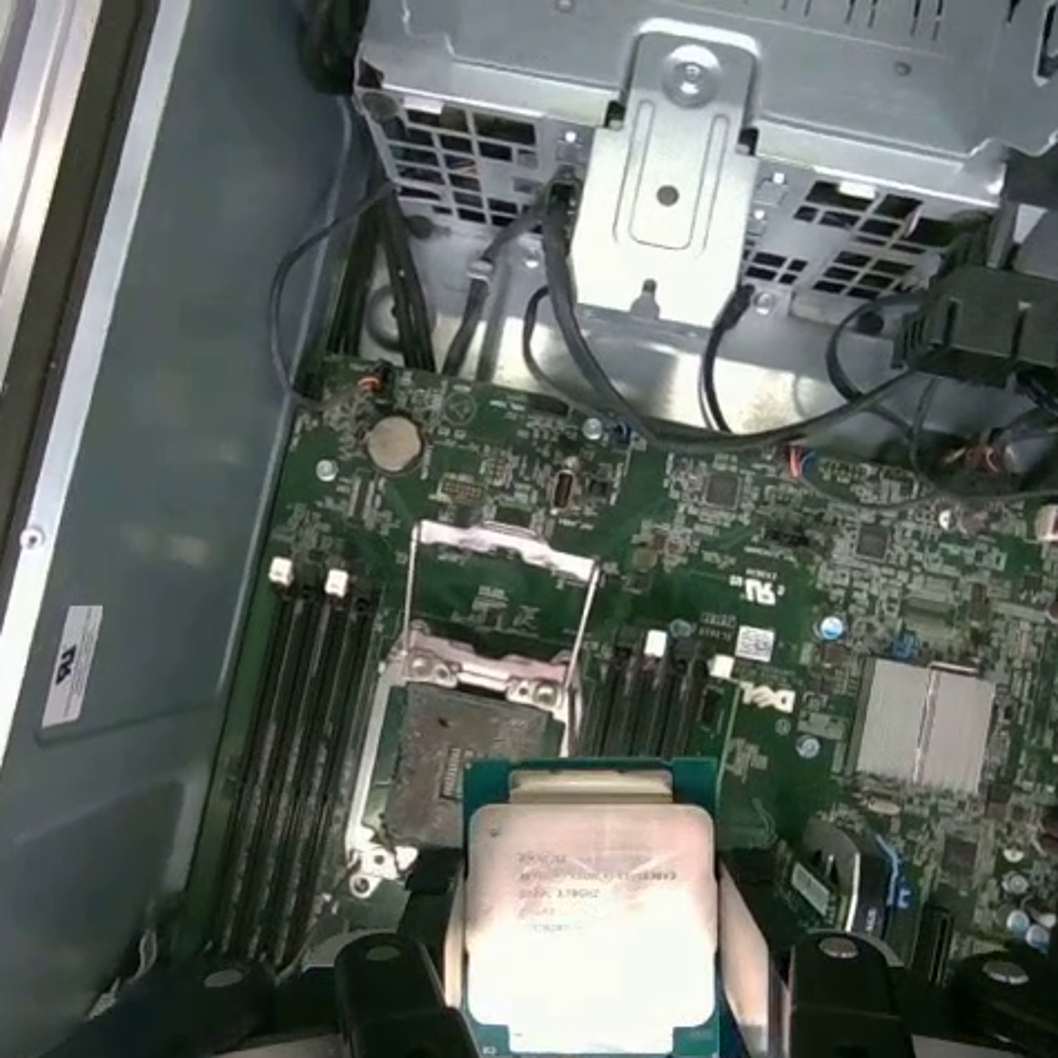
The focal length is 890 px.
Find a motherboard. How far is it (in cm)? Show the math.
Location: (495, 578)
Edge pixels: (240, 647), (1050, 813)
Apparent span = √((1050 - 240)² + (813 - 647)²) = 827 px
Physical span ≈ 30.2 cm
Distance = focal length · physical span / apparent span = 890 · 30.2 / 827 = 32.5 cm
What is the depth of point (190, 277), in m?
0.23
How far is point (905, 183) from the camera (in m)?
0.26
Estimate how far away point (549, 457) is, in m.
0.33
